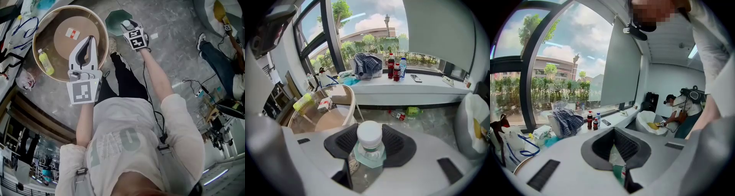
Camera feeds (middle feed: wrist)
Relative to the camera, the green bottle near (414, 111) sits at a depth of 52.5 cm.
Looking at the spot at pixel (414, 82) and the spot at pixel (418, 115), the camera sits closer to the spot at pixel (414, 82).
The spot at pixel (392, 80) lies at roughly 50.4 cm from the camera.
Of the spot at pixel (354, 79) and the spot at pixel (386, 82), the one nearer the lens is the spot at pixel (386, 82).
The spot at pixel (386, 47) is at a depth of 52.7 cm.
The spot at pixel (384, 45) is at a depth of 51.4 cm.
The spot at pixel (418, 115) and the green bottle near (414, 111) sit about 10.0 cm from each other.
